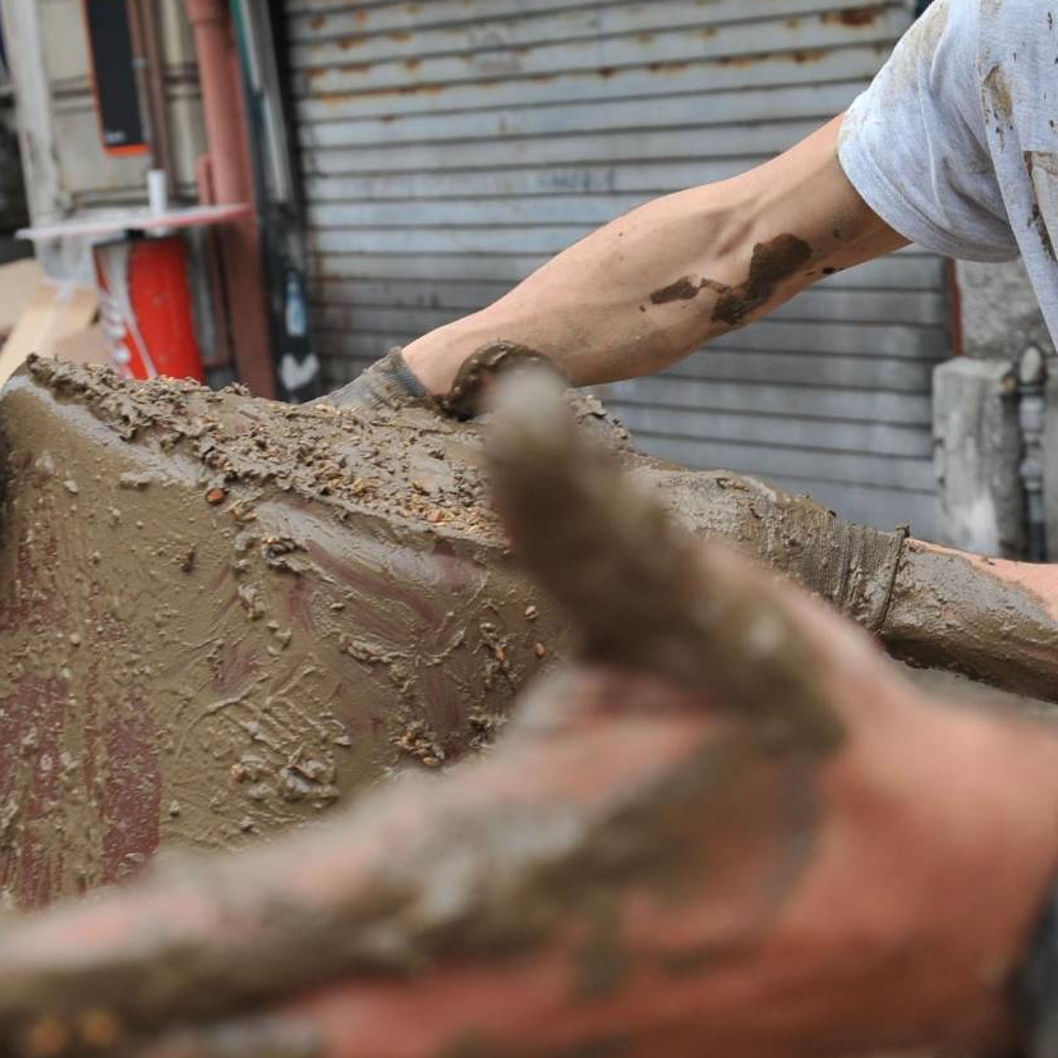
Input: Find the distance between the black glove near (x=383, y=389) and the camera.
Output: Depth: 2.70m.
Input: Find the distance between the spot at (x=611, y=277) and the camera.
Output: Depth: 2.83m.
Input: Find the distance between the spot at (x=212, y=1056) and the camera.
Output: Depth: 1.97m.
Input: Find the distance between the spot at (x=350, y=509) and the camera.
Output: Depth: 2.45m.
